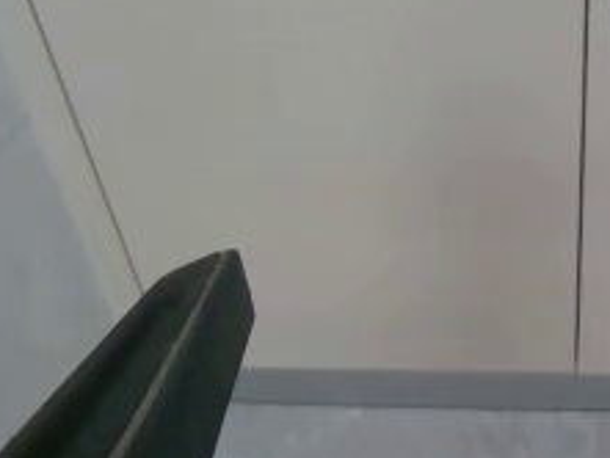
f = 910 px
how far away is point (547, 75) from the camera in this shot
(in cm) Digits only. 64.0
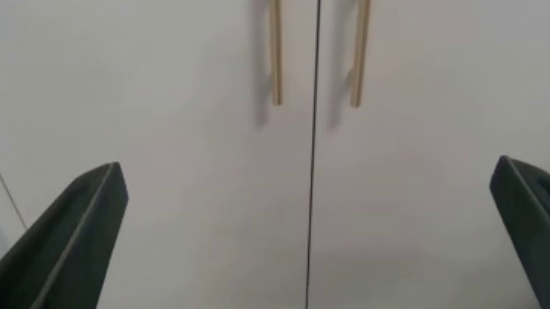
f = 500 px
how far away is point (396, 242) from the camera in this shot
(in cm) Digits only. 66.5
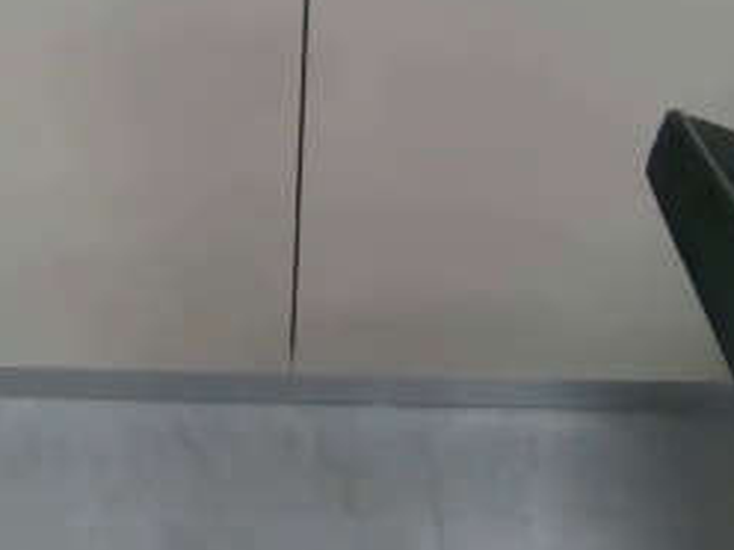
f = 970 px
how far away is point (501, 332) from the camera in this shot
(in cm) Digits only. 74.6
